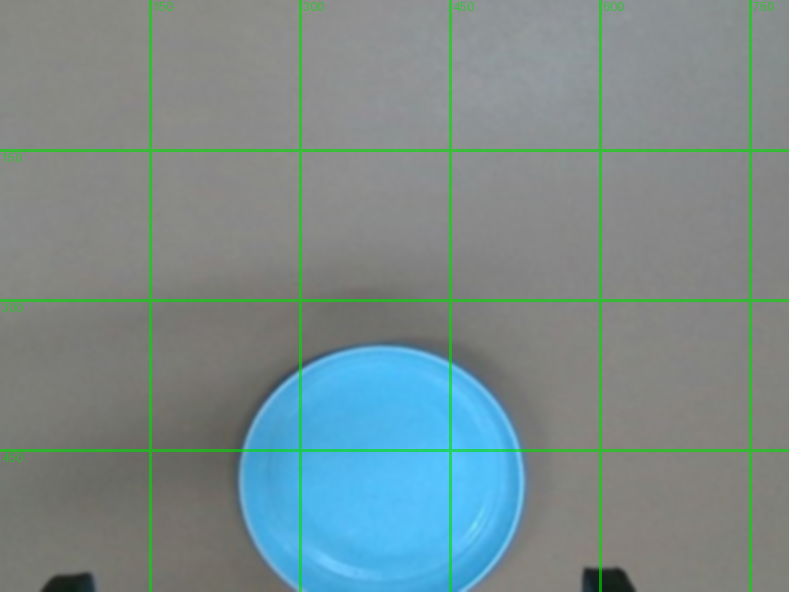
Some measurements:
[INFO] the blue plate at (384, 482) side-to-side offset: 0.3in right
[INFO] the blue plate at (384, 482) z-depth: 23.2in
